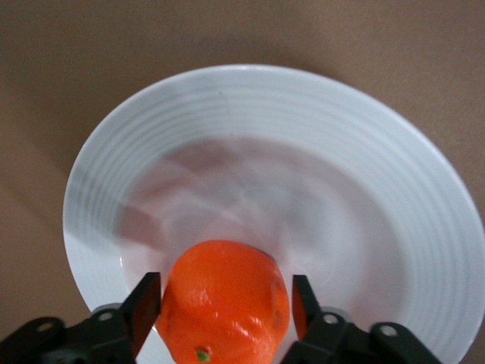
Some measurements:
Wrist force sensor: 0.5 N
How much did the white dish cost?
I can't tell the dish's price from a photo.
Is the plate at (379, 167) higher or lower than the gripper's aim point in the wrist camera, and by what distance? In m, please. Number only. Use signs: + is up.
0.073
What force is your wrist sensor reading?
My wrist force sensor reads 0.5 N.
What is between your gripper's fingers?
A round orange fruit
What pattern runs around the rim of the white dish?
Concentric ridged rings
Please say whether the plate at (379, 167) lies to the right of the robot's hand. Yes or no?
yes
